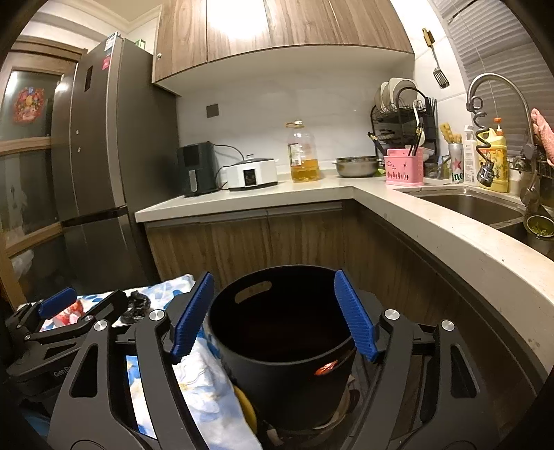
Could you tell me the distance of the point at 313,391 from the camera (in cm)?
20.1

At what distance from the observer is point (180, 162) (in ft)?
3.655

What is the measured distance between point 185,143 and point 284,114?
27.86 inches

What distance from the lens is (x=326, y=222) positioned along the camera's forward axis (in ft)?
2.671

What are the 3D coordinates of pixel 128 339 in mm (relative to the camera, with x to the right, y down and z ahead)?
(-63, 51, 64)

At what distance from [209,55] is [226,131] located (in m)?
0.540

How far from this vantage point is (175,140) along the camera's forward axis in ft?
4.106

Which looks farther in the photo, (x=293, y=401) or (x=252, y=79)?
(x=252, y=79)

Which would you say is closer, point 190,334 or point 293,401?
point 190,334

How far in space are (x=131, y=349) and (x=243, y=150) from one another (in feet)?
4.411

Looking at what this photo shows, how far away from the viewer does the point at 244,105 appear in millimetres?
1228

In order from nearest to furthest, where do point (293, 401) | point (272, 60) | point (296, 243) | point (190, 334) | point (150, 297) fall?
point (190, 334), point (293, 401), point (150, 297), point (296, 243), point (272, 60)

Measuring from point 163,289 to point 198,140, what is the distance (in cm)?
112.0

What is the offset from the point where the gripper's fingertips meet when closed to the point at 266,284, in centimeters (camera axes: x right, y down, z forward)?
(-1.7, 8.8, 26.7)

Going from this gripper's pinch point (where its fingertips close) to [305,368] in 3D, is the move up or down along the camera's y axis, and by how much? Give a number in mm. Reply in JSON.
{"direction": "down", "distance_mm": 116}

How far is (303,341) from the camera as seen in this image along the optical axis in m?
0.403

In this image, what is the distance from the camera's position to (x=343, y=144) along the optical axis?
124.1 cm

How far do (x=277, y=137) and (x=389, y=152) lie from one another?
2.452 ft

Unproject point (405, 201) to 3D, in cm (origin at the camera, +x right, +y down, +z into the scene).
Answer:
(30.0, -4.3, 41.3)

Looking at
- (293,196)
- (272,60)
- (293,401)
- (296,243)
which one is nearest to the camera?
(293,401)

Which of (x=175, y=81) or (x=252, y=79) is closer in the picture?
(x=175, y=81)

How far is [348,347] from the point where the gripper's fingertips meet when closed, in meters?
0.153

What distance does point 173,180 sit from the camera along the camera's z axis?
1.230m

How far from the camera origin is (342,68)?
107.9 cm

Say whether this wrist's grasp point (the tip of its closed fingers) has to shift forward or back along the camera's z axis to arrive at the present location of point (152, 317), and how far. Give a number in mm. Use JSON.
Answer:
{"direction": "back", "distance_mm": 57}

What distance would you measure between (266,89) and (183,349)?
1440mm

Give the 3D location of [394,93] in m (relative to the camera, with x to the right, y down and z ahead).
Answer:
(0.605, -0.638, 0.796)
